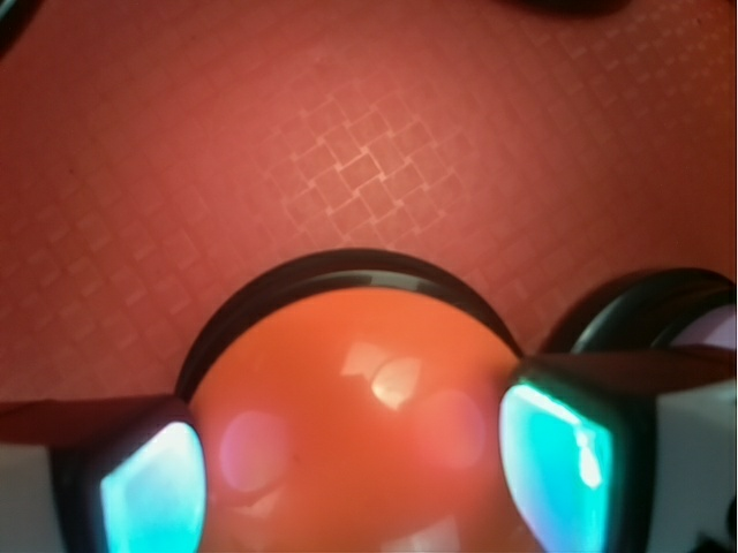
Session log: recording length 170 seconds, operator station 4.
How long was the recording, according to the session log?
The recording was 170 seconds long.
For this image, determine the depth of the orange button located at (359, 403). Roughly is fine. Answer in a sentence.
The camera is 68 mm from the orange button located at (359, 403).
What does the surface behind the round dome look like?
Red with a woven pattern
Which sits in front relative to the camera, the surface at (373, 307) or the surface at (108, 394)? Answer in a sentence.
The surface at (373, 307) is nearer.
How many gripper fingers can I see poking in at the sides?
Two
Please tell me the depth of the surface at (388, 135) as seen from the camera. Roughly is fine. Answer in a sentence.
The surface at (388, 135) sits about 101 mm away.
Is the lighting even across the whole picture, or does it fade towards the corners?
It's uneven, with the corners darker than the middle.
